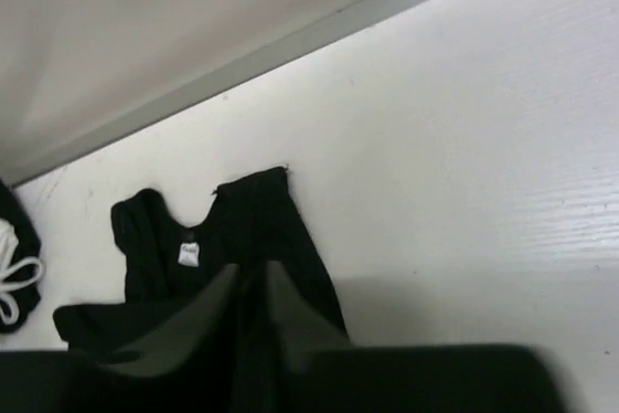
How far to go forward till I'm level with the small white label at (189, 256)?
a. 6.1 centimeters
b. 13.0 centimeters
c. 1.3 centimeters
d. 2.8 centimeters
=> b. 13.0 centimeters
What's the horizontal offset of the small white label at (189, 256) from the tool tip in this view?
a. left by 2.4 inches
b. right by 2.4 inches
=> a. left by 2.4 inches
